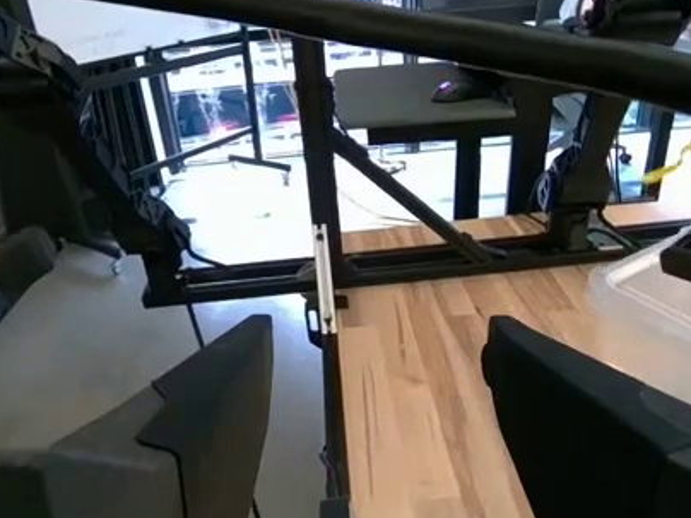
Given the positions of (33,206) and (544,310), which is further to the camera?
(33,206)

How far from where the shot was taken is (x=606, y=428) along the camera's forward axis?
2.72 inches

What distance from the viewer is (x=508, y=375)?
0.096 metres

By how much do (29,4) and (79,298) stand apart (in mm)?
1239

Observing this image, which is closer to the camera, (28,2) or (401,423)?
(401,423)

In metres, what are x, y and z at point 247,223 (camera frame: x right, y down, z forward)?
(-0.498, -0.182, 2.784)

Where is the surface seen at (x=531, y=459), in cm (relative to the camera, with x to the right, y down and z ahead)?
(2.9, 3.2, 9.0)

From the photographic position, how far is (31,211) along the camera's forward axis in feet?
9.027

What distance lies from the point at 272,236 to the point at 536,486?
2558 mm

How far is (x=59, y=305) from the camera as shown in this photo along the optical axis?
2.300m

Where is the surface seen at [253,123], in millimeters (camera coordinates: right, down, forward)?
(-574, -844, 3428)

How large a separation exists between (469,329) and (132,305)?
187.8 cm

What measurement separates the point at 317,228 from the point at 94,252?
2.313 m

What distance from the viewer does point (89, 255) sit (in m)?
2.719

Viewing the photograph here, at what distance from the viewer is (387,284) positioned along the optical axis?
0.818 m

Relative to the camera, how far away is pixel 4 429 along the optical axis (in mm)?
1669

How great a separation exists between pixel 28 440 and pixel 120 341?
0.489 metres

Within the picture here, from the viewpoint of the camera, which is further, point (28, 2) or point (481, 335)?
point (28, 2)

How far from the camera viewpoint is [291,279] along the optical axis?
0.820 meters

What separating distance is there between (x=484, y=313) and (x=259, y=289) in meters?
0.321

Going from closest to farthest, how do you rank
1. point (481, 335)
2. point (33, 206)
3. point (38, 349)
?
point (481, 335) → point (38, 349) → point (33, 206)

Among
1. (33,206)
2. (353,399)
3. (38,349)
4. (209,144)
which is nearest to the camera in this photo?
(353,399)

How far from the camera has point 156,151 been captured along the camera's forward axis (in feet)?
10.757
